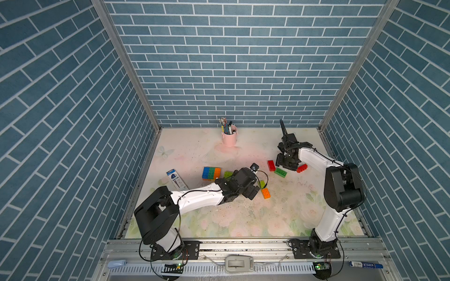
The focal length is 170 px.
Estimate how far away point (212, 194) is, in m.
0.557
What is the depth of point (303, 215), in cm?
85.6
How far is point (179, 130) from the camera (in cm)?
122.6
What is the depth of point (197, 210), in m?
0.865
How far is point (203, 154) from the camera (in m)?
1.082
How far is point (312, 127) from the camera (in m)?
1.278
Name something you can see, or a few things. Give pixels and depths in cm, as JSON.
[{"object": "dark green lego brick", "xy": [212, 170], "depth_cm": 96.9}, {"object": "pink pen cup", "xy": [230, 140], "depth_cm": 107.7}, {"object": "white blue small box", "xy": [177, 180], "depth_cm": 95.3}, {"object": "pens in cup", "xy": [226, 128], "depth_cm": 103.6}]
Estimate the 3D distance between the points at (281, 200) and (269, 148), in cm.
34.9
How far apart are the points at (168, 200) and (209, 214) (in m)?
0.435
